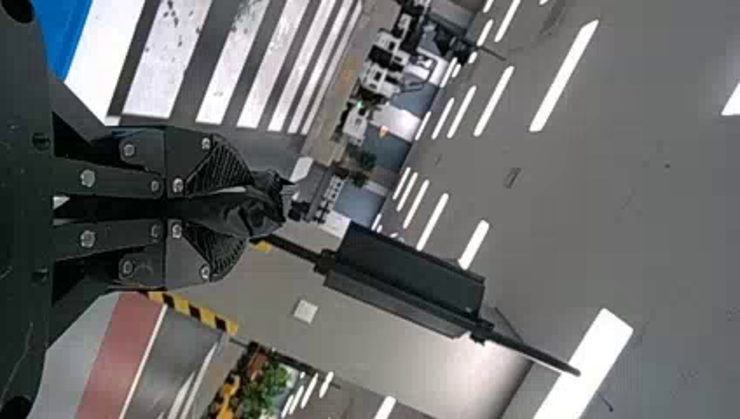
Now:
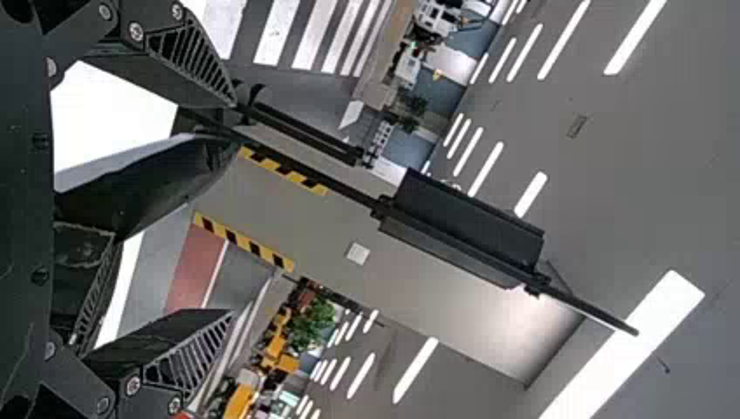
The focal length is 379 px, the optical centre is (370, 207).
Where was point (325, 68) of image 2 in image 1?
[272, 127]
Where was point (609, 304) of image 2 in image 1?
[554, 347]
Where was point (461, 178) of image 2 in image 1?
[410, 230]
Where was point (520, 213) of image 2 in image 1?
[466, 262]
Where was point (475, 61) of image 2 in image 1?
[419, 119]
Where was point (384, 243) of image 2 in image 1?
[331, 299]
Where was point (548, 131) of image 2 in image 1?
[487, 183]
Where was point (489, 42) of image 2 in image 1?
[430, 102]
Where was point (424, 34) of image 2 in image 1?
[370, 94]
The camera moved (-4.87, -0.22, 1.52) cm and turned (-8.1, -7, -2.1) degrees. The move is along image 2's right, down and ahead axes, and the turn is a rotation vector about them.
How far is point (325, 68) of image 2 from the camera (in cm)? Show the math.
Match in image 1: (272, 127)
Lens distortion: small
Without the rotation = (272, 127) rotated by (8.1, 7, 2.1) degrees = (321, 69)
Parallax in x = 321 - 325 = -4 px, too small to triangulate
Depth by eye ≈ 393.8 cm
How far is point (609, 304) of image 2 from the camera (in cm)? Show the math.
Match in image 1: (554, 347)
Lens distortion: small
Without the rotation = (554, 347) rotated by (8.1, 7, 2.1) degrees = (601, 304)
Parallax in x = 601 - 609 = -8 px, too small to triangulate
Depth by eye ≈ 228.3 cm
